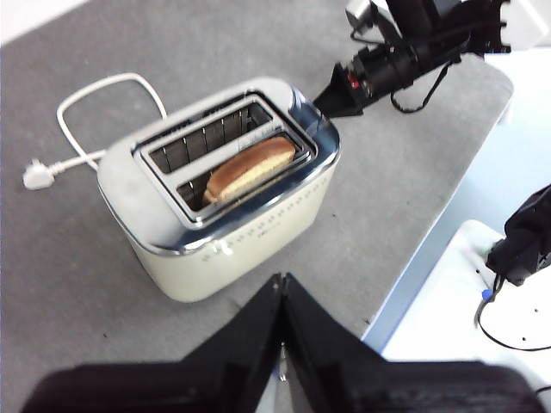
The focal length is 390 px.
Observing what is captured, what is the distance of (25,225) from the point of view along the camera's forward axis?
53.0cm

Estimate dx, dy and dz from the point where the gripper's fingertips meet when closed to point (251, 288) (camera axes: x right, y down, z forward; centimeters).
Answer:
(-4.0, 8.3, 39.1)

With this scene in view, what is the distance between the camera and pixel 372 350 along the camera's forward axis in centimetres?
8.3

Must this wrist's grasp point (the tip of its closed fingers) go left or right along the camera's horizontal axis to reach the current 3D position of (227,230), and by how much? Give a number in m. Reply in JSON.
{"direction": "left", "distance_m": 0.051}

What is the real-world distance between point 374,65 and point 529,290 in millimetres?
396

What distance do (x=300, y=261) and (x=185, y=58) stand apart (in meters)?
0.43

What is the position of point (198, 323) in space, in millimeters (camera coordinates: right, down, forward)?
(-105, 147, 494)

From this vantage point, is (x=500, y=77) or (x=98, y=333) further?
(x=500, y=77)

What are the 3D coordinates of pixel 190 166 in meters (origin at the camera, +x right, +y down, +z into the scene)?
(-0.093, -0.041, 0.397)

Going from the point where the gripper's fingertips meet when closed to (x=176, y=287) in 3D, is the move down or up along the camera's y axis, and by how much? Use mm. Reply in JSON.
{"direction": "down", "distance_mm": 64}

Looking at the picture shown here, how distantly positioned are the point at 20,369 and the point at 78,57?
51.2 cm

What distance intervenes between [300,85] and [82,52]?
39.1 cm

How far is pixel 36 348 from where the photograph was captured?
0.46 meters

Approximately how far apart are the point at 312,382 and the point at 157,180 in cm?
33.7

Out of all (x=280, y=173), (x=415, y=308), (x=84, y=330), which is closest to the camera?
(x=280, y=173)

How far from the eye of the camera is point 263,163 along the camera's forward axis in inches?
15.59

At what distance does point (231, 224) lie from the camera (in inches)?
14.47

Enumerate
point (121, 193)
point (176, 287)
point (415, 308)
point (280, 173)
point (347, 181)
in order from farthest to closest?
point (347, 181)
point (415, 308)
point (176, 287)
point (280, 173)
point (121, 193)

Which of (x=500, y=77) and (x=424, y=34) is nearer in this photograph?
(x=424, y=34)

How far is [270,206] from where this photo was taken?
387 mm

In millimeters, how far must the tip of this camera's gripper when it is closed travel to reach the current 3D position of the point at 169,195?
268

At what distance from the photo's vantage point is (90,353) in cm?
46.4

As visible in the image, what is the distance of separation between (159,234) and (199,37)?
0.53 m

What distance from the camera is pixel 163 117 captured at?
0.64 meters

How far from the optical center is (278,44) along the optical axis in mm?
768

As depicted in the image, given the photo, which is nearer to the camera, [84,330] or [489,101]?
[84,330]

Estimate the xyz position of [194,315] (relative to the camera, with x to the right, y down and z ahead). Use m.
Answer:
(-0.112, 0.138, 0.497)
